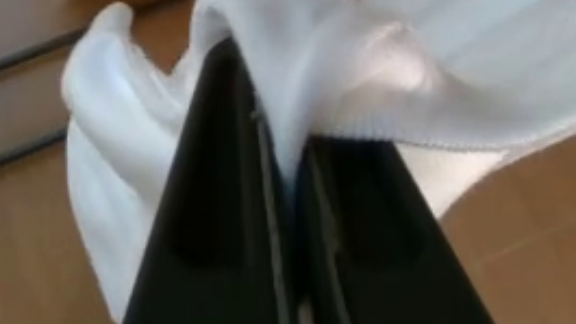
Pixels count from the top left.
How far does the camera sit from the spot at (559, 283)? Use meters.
1.409 meters

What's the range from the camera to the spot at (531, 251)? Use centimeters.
141.1 centimeters

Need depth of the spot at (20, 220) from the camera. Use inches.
48.6 inches

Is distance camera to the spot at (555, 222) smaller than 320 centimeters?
yes

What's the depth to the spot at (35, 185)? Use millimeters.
1248 millimeters

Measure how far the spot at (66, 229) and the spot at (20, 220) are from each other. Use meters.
0.082 meters

